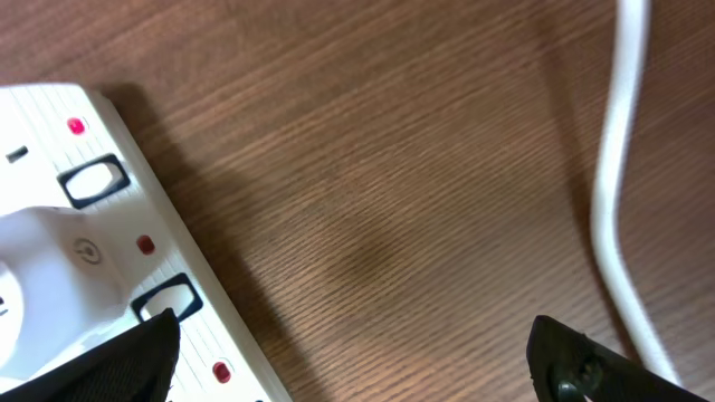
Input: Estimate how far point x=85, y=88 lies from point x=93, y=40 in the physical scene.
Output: 3.6 cm.
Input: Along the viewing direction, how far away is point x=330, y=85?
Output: 15.9 cm.
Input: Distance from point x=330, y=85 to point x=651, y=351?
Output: 17.1 cm.
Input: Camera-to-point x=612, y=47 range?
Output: 15.8 cm.
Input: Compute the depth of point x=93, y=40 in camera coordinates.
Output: 16.4 cm.
